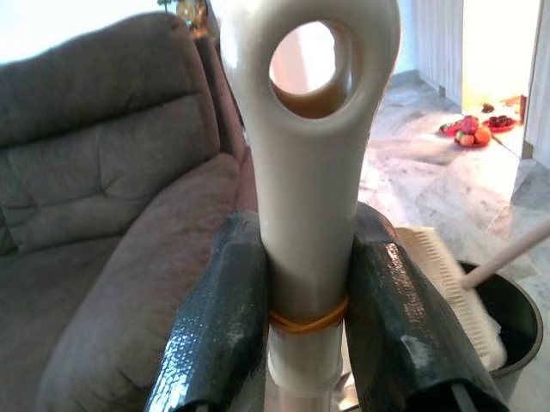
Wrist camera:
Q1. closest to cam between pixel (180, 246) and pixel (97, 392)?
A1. pixel (97, 392)

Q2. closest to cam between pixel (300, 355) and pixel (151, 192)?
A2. pixel (300, 355)

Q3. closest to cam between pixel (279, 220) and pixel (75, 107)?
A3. pixel (279, 220)

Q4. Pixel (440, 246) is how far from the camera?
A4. 595 mm

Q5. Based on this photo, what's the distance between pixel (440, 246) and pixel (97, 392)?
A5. 561 mm

